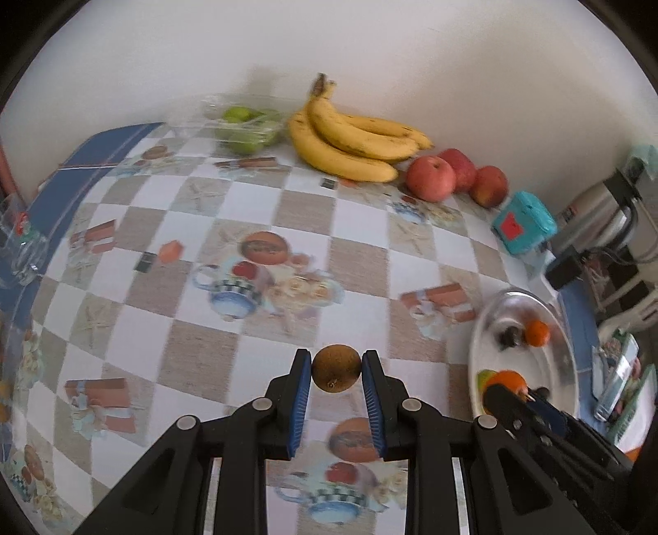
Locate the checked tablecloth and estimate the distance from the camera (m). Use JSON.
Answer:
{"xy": [255, 206], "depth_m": 0.269}

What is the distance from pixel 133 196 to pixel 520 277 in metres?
0.57

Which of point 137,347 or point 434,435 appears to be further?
point 137,347

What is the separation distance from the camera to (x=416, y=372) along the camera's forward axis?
21.8 centimetres

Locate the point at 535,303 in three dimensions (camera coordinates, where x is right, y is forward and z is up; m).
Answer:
(0.272, 0.260, -0.019)

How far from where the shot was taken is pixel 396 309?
24.5 cm

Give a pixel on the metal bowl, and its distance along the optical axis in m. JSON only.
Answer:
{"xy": [485, 317], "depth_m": 0.227}

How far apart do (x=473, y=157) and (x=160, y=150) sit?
566 mm

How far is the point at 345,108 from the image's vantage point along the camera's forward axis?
1.145ft

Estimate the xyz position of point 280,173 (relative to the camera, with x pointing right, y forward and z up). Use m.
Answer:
(-0.070, 0.305, 0.154)

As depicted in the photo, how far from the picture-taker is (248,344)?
0.20 metres

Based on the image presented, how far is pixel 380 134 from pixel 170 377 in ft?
1.29

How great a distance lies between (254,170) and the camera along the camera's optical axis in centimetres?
29.8

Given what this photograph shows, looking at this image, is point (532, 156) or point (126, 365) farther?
point (532, 156)

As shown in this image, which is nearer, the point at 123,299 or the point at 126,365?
the point at 126,365

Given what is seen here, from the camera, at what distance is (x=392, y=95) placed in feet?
1.05

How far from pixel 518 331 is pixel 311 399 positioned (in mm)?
252

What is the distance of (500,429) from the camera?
0.195 ft

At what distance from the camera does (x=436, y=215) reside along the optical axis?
330 millimetres

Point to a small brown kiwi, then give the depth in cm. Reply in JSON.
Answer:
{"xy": [336, 373], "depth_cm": 11.9}
